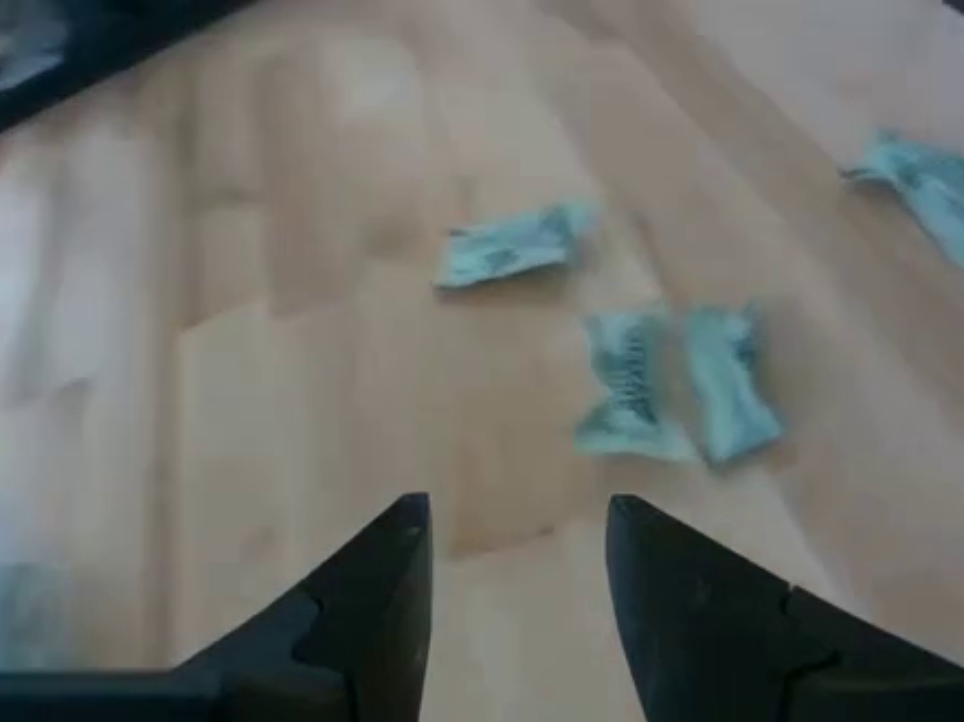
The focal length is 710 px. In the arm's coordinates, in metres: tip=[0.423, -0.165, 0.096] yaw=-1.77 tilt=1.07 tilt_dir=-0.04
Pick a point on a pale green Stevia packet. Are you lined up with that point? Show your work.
Pale green Stevia packet: pixel (629, 424)
Spot straight below the gripper: (596, 690)
Error right in the picture ≈ 0.019 m
Error up in the picture ≈ 0.063 m
Picture right, in the arm's axes = (cos(yaw), sin(yaw)) = (cos(-1.77), sin(-1.77)) = (-0.198, -0.980)
Picture up, in the arm's axes = (-sin(yaw), cos(yaw)) = (0.980, -0.198)
Move = error right * picture right + error up * picture up = 0.019 * (-0.198, -0.980) + 0.063 * (0.980, -0.198) = (0.058, -0.031) m
Target = tip + move = (0.423, -0.165) + (0.058, -0.031) = (0.481, -0.196) m
Distance to move = sqrt(0.058^2 + (-0.031)^2) = 0.066 m
Lined up (within 0.02 m)? 0.066 >= 0.02, so no
